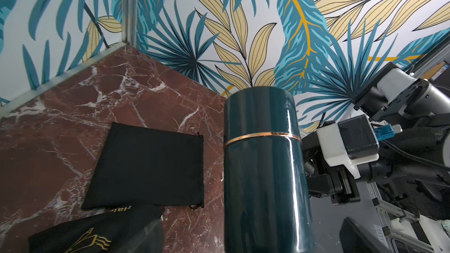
Q: how much to nudge the hand left or right for the dark teal hair dryer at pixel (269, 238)
A: 0.010 meters to the right
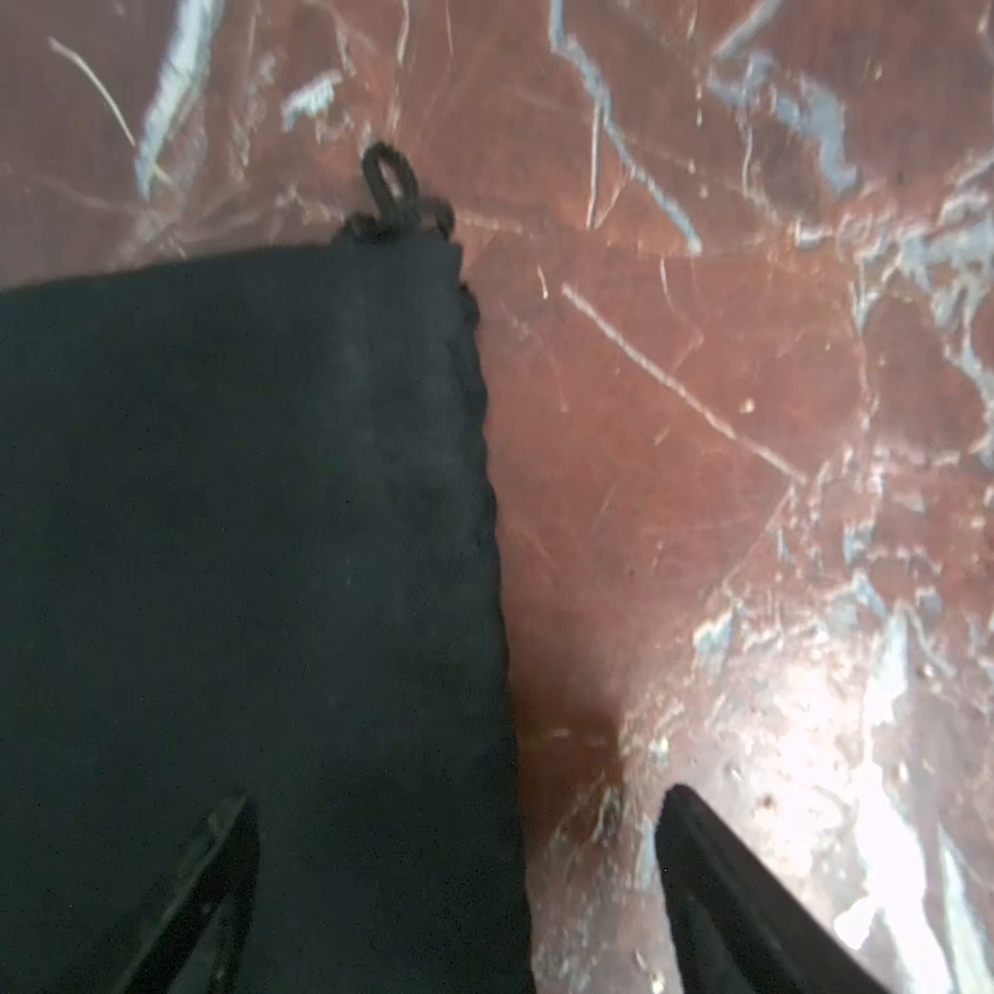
Q: how much to nudge the hand left or right for the black cloth pouch at pixel (79, 543)
A: 0.084 meters to the left
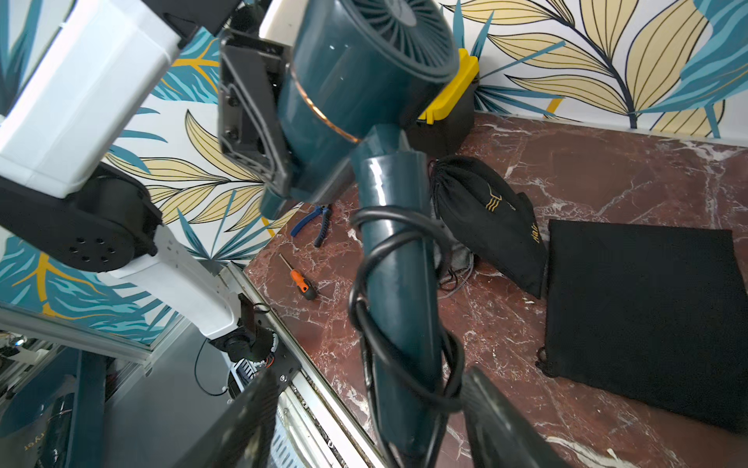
Q: how much to nudge the hand left or right for the black pouch at pixel (487, 215)
A: 0.177 meters to the right
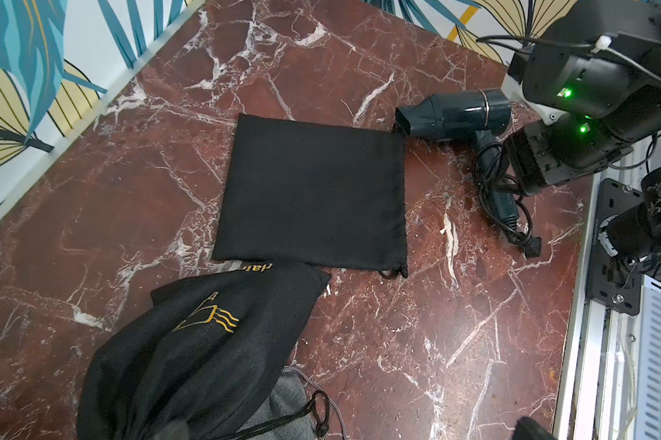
Q: how much to nudge the hand left or right for the black pouch at pixel (313, 190)
A: 0.051 meters to the left
